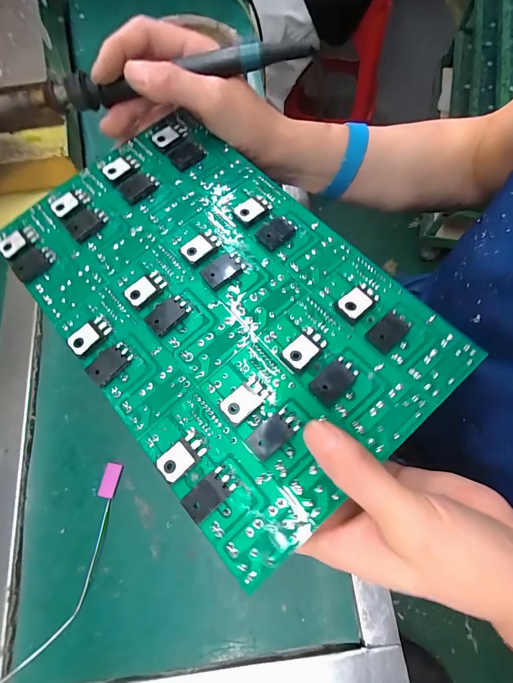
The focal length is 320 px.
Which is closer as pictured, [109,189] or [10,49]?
[109,189]

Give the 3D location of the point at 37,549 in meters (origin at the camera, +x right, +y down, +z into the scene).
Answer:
(-0.165, 0.158, 0.232)

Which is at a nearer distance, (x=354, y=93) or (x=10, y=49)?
(x=10, y=49)

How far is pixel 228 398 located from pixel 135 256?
117mm

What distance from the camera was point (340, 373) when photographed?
0.551ft

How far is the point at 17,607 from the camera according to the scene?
21.6 centimetres

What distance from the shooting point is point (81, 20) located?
450 millimetres

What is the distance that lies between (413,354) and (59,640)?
0.300 meters

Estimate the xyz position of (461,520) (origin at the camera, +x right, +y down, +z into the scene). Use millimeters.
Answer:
(84, 73, 122)

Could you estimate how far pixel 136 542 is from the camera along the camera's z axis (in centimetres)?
23.0

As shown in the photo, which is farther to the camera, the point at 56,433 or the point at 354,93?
the point at 354,93

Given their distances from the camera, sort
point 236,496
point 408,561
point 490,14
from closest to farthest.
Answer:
point 408,561, point 236,496, point 490,14

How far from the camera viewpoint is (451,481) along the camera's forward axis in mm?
159

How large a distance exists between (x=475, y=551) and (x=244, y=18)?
591 mm

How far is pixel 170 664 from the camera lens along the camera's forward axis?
198mm

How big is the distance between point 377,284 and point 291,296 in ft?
0.175

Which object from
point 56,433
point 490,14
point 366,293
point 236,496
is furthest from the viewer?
point 490,14

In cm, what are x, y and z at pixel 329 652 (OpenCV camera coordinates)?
(4.9, 20.9, 19.6)

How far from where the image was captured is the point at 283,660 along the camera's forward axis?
19.5 centimetres

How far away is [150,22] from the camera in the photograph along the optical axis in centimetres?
22.1

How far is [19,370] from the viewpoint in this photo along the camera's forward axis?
0.280m

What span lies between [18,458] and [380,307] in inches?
11.53

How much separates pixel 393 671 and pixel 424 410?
182mm
